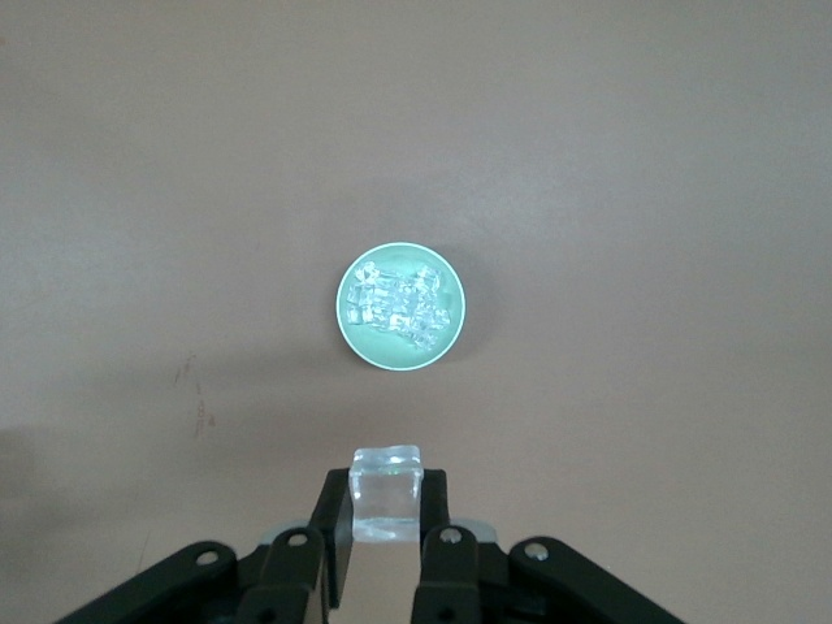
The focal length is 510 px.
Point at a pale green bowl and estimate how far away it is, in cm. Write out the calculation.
Location: (385, 350)
Endpoints: (337, 306), (464, 306)
Apparent span = 464 - 337 = 127 px
Real span ~ 13.6 cm
Distance from the camera = focal length * real span / apparent span = 510 * 13.6 / 127 = 54.6 cm
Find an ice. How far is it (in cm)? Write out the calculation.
Location: (385, 475)
Endpoints: (386, 447), (386, 541)
Apparent span = 541 - 447 = 94 px
Real span ~ 2.8 cm
Distance from the camera = focal length * real span / apparent span = 510 * 2.8 / 94 = 15.2 cm
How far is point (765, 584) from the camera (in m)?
0.62
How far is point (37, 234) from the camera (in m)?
0.57
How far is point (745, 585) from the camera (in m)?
0.62
